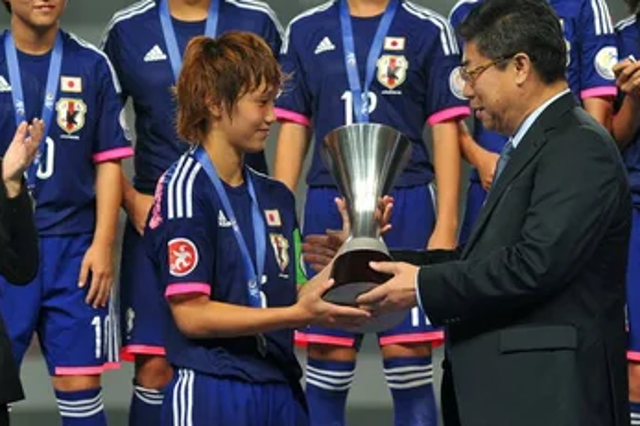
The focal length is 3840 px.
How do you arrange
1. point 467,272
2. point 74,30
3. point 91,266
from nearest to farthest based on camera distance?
point 467,272 → point 91,266 → point 74,30

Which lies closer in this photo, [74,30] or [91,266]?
[91,266]

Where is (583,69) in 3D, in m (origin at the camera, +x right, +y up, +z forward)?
(0.80, 0.43, 11.59)

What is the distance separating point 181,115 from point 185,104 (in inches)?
2.3

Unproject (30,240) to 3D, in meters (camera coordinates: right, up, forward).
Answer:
(-0.63, -0.06, 8.36)

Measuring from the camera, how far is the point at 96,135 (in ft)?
37.4

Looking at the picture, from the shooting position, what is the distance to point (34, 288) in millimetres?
11152

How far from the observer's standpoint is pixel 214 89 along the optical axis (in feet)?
27.5

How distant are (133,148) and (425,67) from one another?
3.11 ft

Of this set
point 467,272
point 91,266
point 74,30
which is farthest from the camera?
point 74,30

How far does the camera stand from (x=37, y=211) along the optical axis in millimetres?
11281

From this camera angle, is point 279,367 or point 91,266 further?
point 91,266

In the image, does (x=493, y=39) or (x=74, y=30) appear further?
(x=74, y=30)

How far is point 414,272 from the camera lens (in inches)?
312

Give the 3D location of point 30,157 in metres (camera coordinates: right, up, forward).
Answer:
(-0.62, 0.12, 8.25)

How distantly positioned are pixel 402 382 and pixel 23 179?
307 centimetres

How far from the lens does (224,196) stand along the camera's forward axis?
8.39 m

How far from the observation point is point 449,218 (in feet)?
36.4

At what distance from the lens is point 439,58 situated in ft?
37.6

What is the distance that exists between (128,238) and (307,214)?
55cm

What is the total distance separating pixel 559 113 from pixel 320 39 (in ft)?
12.5

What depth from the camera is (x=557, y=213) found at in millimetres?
7559

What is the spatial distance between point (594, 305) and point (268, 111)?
1088 mm
